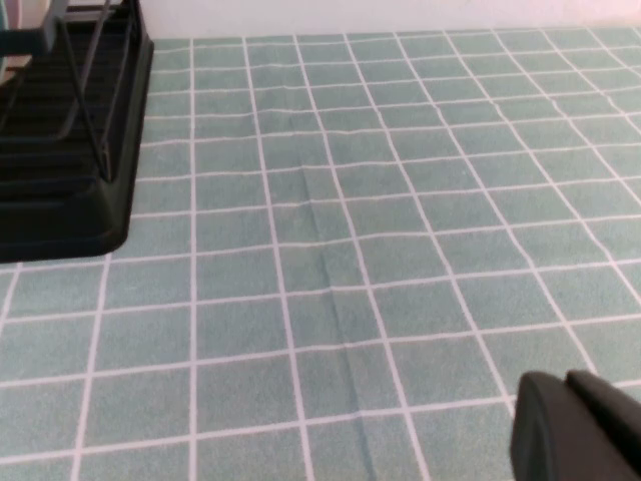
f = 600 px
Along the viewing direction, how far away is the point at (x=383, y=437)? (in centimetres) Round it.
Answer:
29 cm
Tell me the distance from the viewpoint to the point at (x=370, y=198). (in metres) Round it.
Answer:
0.42 m
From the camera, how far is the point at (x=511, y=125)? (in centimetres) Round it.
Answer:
49 cm
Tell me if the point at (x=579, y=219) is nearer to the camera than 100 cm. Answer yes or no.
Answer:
Yes
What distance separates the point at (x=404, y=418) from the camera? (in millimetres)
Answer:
298 mm
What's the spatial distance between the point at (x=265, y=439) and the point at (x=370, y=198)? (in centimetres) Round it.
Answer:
19 cm
